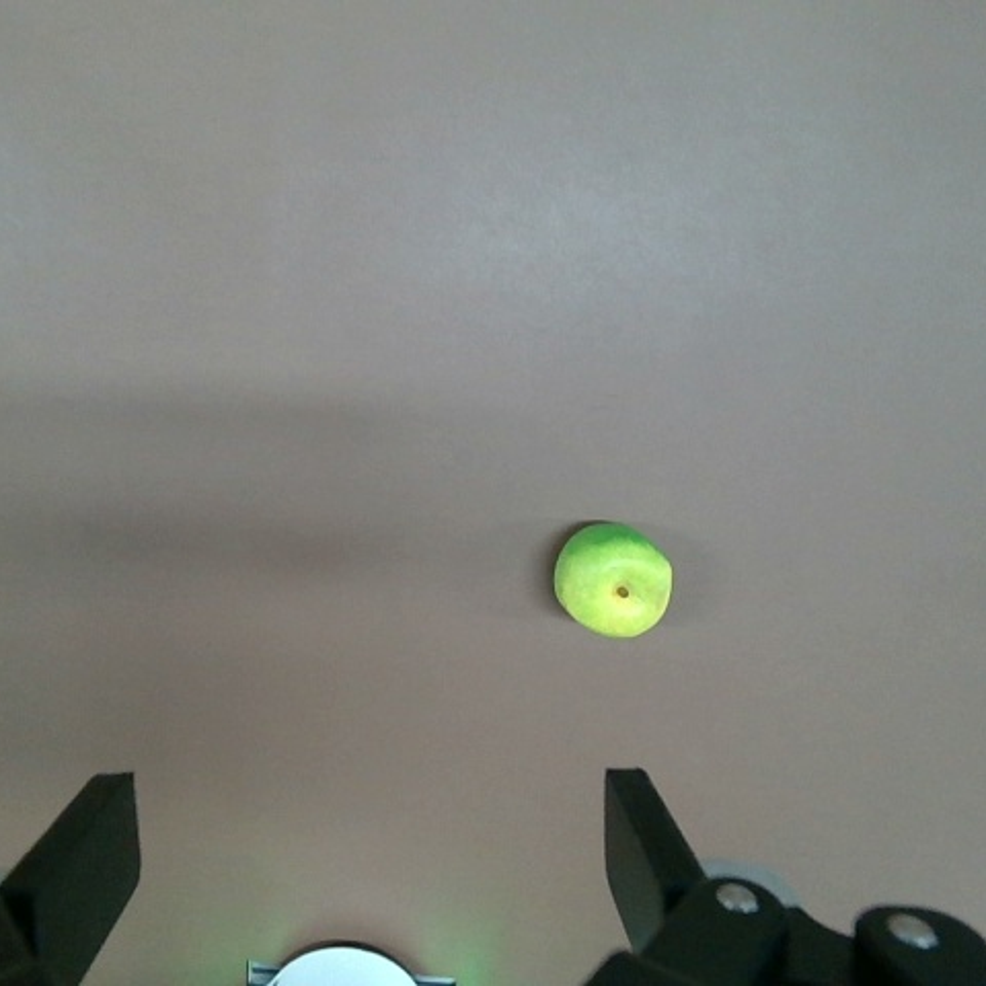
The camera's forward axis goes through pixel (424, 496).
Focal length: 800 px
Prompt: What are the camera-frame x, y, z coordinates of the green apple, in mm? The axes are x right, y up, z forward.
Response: [130, -55, 548]

